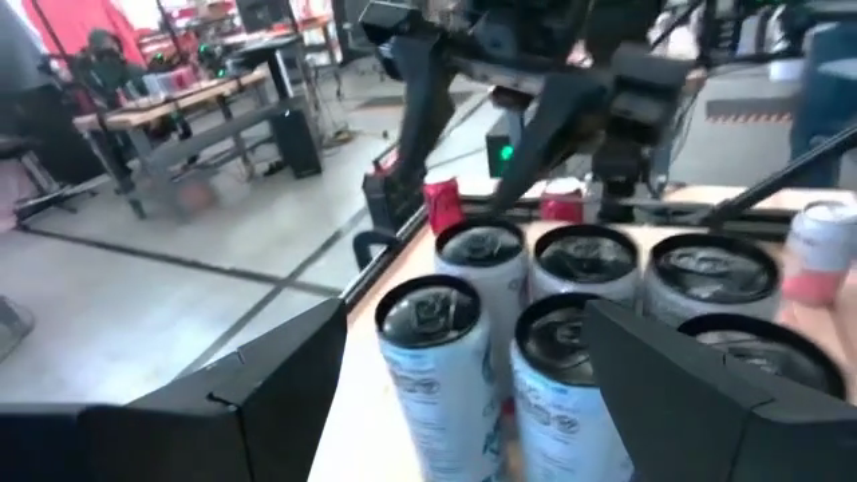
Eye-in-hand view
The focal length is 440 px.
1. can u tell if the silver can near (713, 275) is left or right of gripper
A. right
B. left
A.
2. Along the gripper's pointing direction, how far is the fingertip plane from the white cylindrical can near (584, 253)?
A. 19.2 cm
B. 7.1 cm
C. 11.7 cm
C.
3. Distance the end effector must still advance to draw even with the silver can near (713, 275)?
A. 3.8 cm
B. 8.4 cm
B.
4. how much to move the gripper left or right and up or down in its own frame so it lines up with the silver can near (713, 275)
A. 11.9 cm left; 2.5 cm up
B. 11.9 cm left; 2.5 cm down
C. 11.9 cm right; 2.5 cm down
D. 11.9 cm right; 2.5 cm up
C.
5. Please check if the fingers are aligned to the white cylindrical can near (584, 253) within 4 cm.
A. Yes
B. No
B.
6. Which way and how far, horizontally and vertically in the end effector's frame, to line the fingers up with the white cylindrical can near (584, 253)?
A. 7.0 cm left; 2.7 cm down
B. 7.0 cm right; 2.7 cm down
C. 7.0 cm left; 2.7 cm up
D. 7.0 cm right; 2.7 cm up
B.
